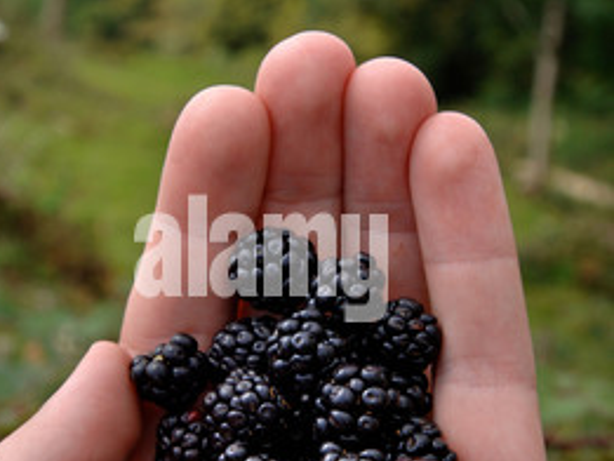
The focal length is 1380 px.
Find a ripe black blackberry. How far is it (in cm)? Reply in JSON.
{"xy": [368, 403], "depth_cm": 26.6}
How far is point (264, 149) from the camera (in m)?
0.295
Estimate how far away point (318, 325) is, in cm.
27.8
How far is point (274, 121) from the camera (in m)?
0.296
